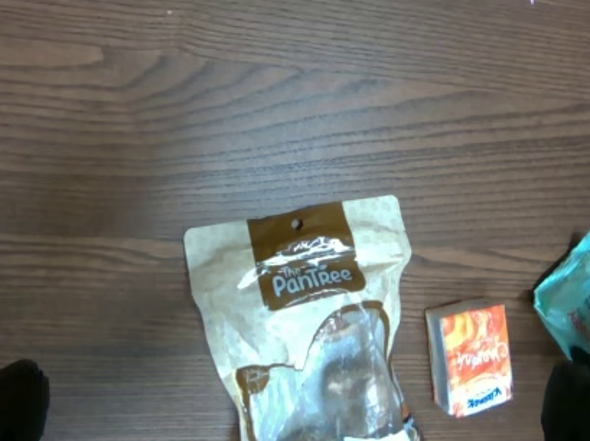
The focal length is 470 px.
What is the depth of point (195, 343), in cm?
31.9
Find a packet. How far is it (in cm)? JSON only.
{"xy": [589, 300], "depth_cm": 35.1}
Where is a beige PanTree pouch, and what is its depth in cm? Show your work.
Position in the image: (293, 271)
Edge pixels: (214, 361), (392, 339)
Span in pixels = √((392 − 214)² + (361 − 339)²) = 179 px
True span ≈ 12.5 cm
Depth = focal length × true span / span in pixels = 470 × 12.5 / 179 = 32.8 cm
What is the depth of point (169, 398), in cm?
31.8
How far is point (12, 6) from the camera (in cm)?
28.9
